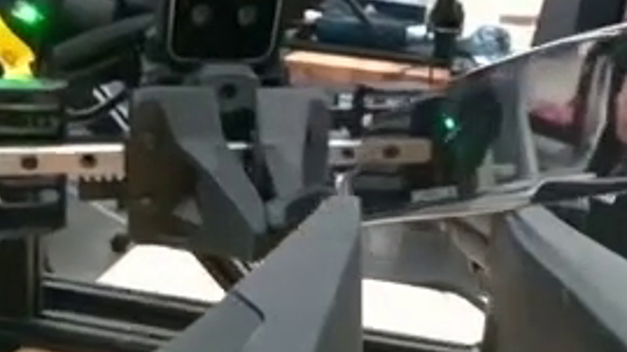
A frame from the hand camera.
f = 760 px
Given the point at <448, 327> and the point at <36, 213>, return the one farther from the camera. the point at <448, 327>
Given the point at <215, 129> and the point at <143, 266>, return the one farther from the camera. the point at <143, 266>
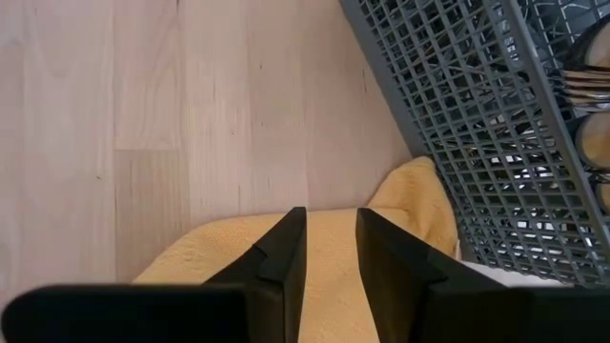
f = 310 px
Given the point at <606, 113> and the point at <147, 58>, return the one farther from the camera. the point at <147, 58>
Given the point at <60, 27> and the point at <416, 319>, return the one farther from the camera. the point at <60, 27>
